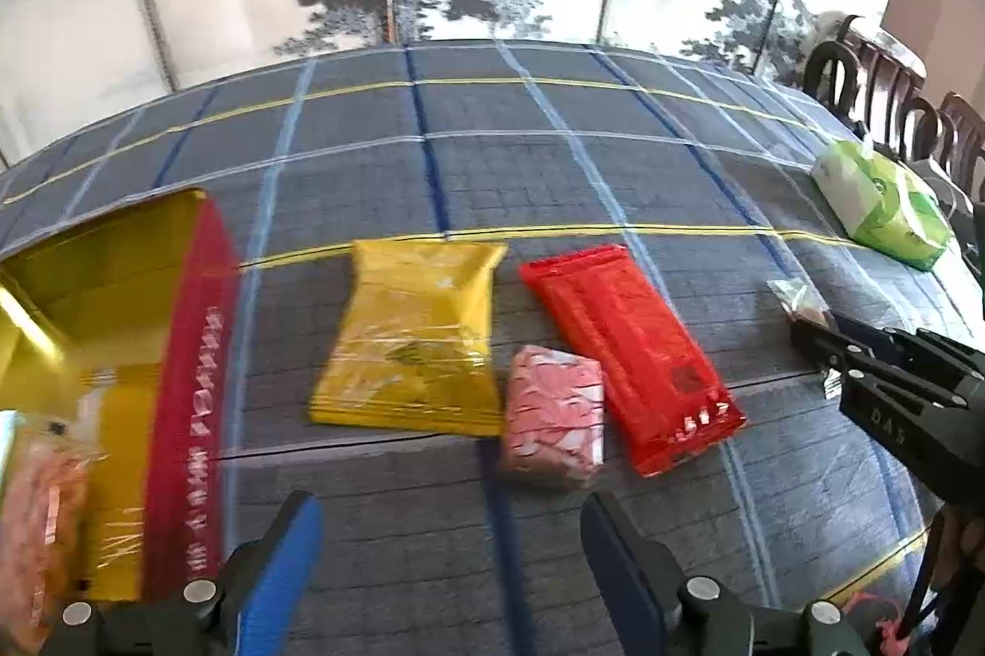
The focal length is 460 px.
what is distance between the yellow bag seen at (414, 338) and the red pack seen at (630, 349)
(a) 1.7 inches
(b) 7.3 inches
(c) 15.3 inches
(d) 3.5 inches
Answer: (d) 3.5 inches
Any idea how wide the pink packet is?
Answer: 1.4 inches
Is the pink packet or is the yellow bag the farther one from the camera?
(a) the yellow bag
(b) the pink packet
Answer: (a) the yellow bag
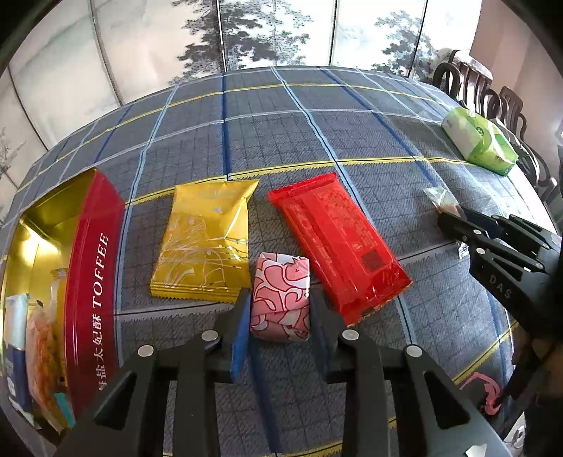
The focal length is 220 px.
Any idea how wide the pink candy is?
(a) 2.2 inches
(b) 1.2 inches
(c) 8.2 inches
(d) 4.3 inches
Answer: (b) 1.2 inches
